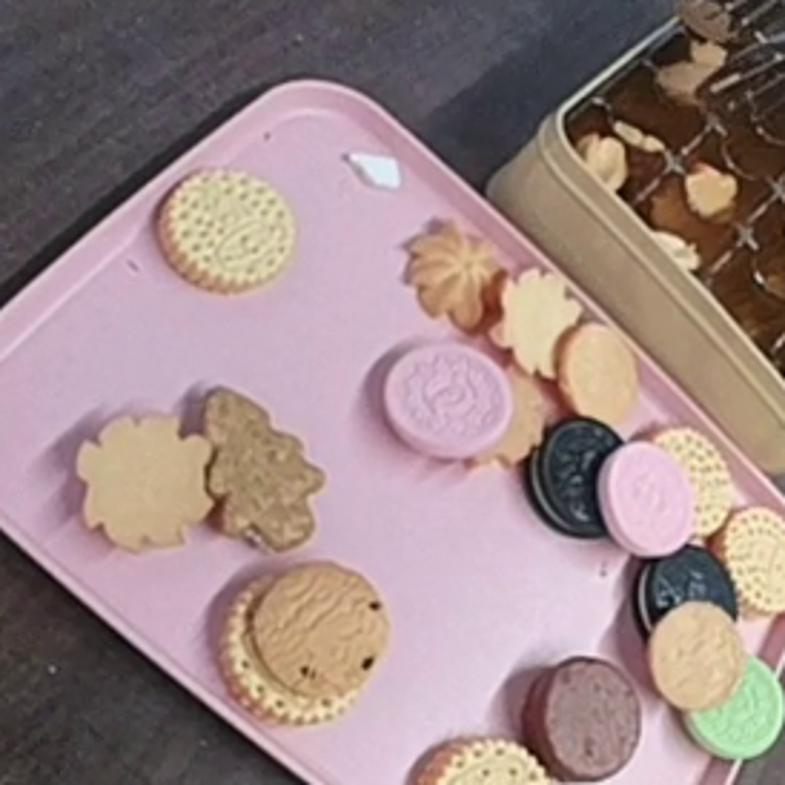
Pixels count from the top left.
- A gripper sweeps horizontally across the image from the right edge to the left edge. Which does it pass first, the tan swirl cookie near (141, 468) or the ruffled tan cookie near (454, 273)? Return JSON.
- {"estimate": "the ruffled tan cookie"}
- If a level laser beam moves upward across the image from its bottom, which of the ruffled tan cookie near (454, 273) or the black cookie near (562, 468) does it cross first? Return JSON.
- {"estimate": "the black cookie"}
- Hit the tan swirl cookie near (141, 468) from its right side, as seen in the image: would it move toward the picture's middle? Return JSON.
- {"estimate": "no"}
- Starting from the centre of the picture, which direction leads away from the black cookie near (562, 468), right or left? Return JSON.
- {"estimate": "left"}
